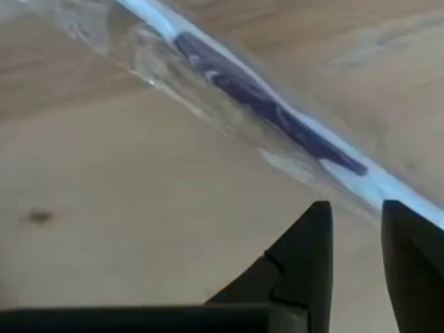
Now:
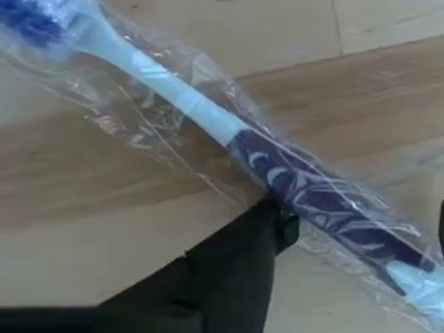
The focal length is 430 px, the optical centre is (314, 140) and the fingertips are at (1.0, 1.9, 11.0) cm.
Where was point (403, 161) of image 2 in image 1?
[363, 43]
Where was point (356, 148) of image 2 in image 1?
[318, 30]
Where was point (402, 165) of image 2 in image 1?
[362, 47]
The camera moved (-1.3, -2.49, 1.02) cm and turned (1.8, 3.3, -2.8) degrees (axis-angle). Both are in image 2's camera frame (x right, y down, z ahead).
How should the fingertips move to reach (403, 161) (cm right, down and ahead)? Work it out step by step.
In image 1: (363, 43)
Lens distortion: small
Corrected for the turn = (363, 43) rotated by (-1.8, -3.3, 2.8) degrees = (342, 59)
Parallax in y = 59 - 161 = -102 px
Pixels from centre = 59 - 140 = -81 px
Depth = (focal length × move down - pixels from centre × move ahead) / parallax = (430 × (-2.49) - (-81) × 1.02) / (-102) = (-1070.7 - (-82.62)) / (-102) = -988.08 / (-102) = 9.7 cm
Right of the camera = (x - centre x) × depth / focal length = (403 - 314) × 9.7 / 430 = 2.0 cm
Down from the camera = (y - centre y) × depth / focal length = (161 - 140) × 9.7 / 430 = 0.5 cm
From the fingertips = (right, down, depth) - fingertips = (2.0, 0.5, 9.7) - (1.0, 1.9, 11.0) = (1.0, -1.4, -1.3) cm
Between the fingers? maybe
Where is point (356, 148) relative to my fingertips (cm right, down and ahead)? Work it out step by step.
In image 1: (318, 30)
Lens distortion: small
Corrected for the turn = (318, 30) rotated by (-1.8, -3.3, 2.8) degrees = (298, 44)
Parallax in y = 44 - 148 = -104 px
Pixels from centre = 44 - 140 = -96 px
Depth = (focal length × move down - pixels from centre × move ahead) / parallax = (430 × (-2.49) - (-96) × 1.02) / (-104) = (-1070.7 - (-97.92)) / (-104) = -972.78 / (-104) = 9.4 cm
Right of the camera = (x - centre x) × depth / focal length = (356 - 314) × 9.4 / 430 = 0.9 cm
Down from the camera = (y - centre y) × depth / focal length = (148 - 140) × 9.4 / 430 = 0.2 cm
From the fingertips = (right, down, depth) - fingertips = (0.9, 0.2, 9.4) - (1.0, 1.9, 11.0) = (-0.1, -1.7, -1.6) cm
Between the fingers? no
